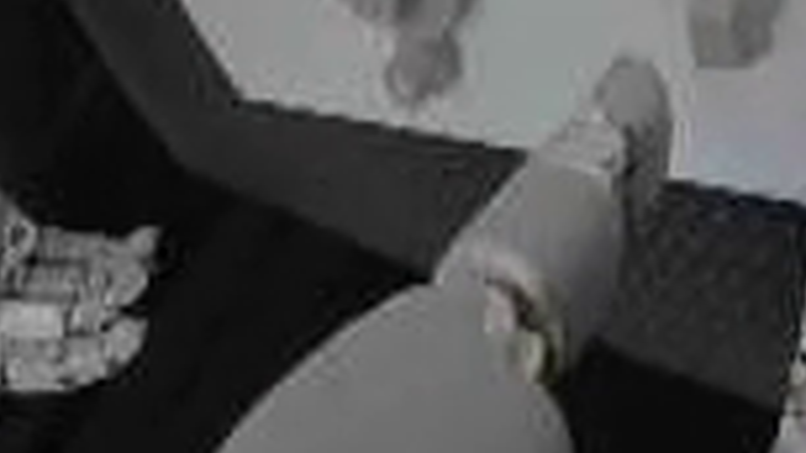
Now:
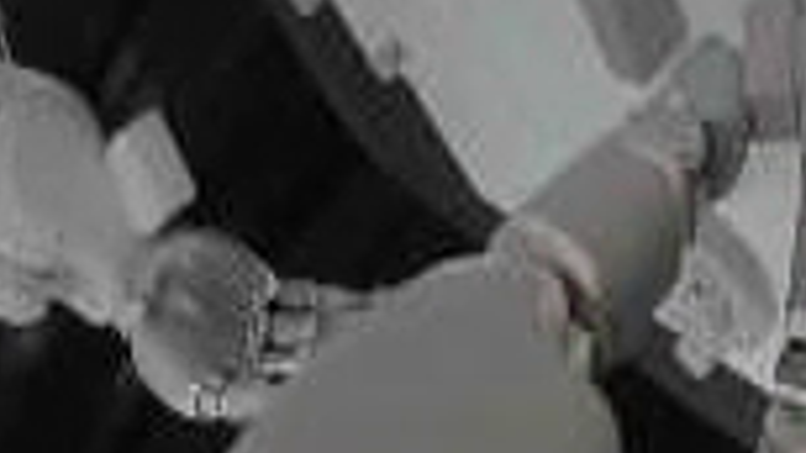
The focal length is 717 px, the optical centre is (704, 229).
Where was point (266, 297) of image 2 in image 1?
[21, 248]
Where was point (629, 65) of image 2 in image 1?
out of view
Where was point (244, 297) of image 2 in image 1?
out of view
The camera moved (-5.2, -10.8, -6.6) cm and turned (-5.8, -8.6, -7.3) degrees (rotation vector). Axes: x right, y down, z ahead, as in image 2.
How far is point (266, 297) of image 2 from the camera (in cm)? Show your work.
In image 1: (21, 248)
Lens distortion: too large to triangulate
Estimated depth ≈ 40.3 cm
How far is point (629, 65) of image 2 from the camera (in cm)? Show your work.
In image 1: out of view, so can't triangulate
Estimated depth ≈ 15.4 cm
